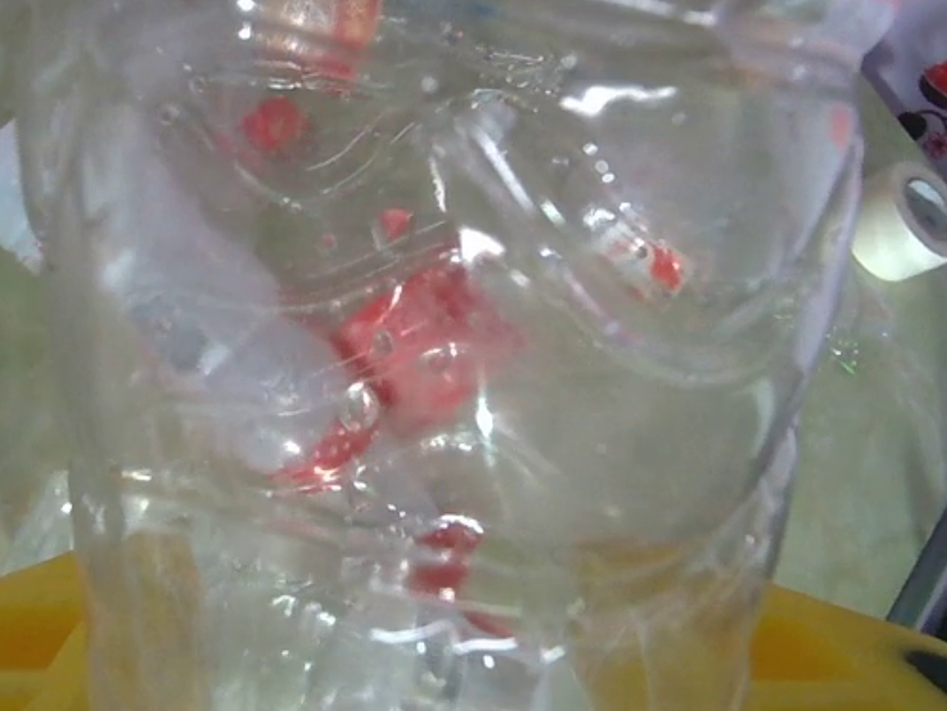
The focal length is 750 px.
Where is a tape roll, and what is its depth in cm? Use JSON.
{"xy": [911, 234], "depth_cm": 42.7}
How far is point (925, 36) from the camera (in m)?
0.554
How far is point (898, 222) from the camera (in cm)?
43.0
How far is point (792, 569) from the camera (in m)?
0.348
